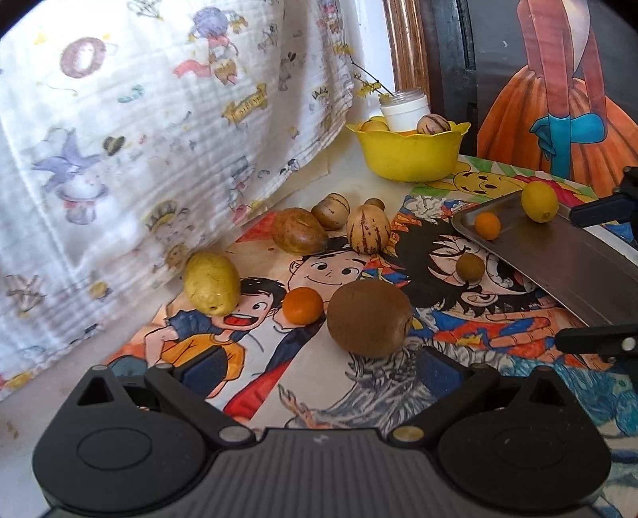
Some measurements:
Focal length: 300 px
> How far is it from the lemon seen at (539,201) over to the big brown kiwi seen at (369,318)? Report lengths in millimetres.
297 mm
> Say which is nearer to the lens: the yellow bowl seen at (407,154) or the printed cloth seen at (160,120).
the printed cloth
> The yellow bowl seen at (407,154) from the metal tray seen at (566,255), distance? Report lengths in millimetres.
277 mm
